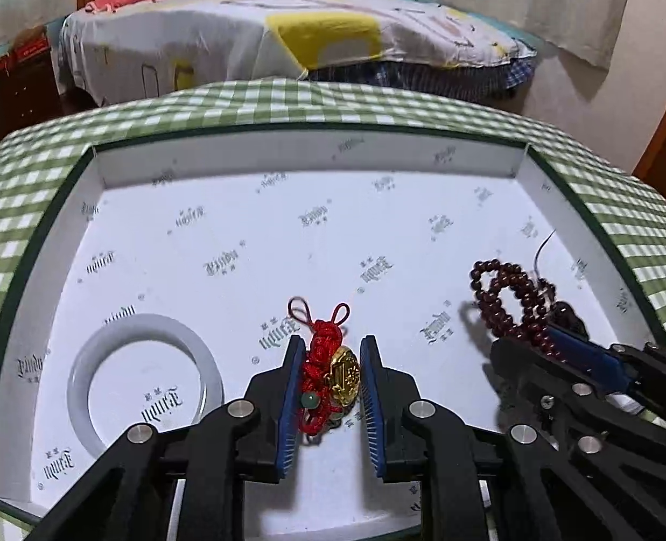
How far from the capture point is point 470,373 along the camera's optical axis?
0.13 meters

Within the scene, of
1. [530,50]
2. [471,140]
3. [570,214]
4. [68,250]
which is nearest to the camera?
[68,250]

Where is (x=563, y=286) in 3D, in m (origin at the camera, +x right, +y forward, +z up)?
(0.145, 0.172, -0.010)

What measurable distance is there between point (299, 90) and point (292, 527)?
372 mm

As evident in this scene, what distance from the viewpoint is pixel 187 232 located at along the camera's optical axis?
166mm

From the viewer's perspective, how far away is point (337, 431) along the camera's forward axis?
113mm

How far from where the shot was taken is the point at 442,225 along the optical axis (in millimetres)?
192

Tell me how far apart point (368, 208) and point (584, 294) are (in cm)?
15.3

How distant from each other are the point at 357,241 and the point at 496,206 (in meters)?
0.11

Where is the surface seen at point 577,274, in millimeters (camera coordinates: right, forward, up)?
(165, 179, -3)

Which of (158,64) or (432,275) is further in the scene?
(158,64)

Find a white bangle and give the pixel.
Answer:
[141,325]

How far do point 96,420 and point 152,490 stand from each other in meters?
0.07

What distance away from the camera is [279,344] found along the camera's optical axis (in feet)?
0.44

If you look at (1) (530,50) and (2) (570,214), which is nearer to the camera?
(2) (570,214)

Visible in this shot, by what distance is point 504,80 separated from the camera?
1.00m

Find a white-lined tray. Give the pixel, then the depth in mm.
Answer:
(313, 154), 205 mm

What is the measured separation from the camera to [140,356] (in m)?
0.12

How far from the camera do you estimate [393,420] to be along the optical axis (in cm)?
7.6

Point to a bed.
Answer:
(335, 36)

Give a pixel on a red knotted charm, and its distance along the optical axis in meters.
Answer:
[329, 375], 0.114 meters
